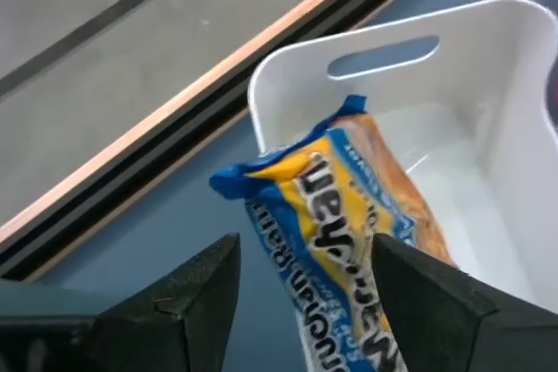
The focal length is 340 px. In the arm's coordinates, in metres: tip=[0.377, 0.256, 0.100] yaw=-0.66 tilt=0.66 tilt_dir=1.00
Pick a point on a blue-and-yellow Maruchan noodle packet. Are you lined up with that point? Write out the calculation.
Blue-and-yellow Maruchan noodle packet: pixel (350, 233)
Spot straight below the gripper: (307, 250)
Offset right in the image ≈ 0.015 m
Offset up in the image ≈ 0.005 m
Image right, in the arm's axes = (cos(yaw), sin(yaw)) = (cos(-0.66), sin(-0.66)) = (0.790, -0.613)
Image up, in the arm's axes = (-sin(yaw), cos(yaw)) = (0.613, 0.790)
Move = offset right · image right + offset up · image up = 0.015 · (0.790, -0.613) + 0.005 · (0.613, 0.790) = (0.015, -0.005) m
New position = tip + move = (0.377, 0.256) + (0.015, -0.005) = (0.392, 0.251) m
Distance to move = √(0.015² + (-0.005)²) = 0.016 m
Lined up (within 0.02 m)? 0.016 < 0.02, so yes
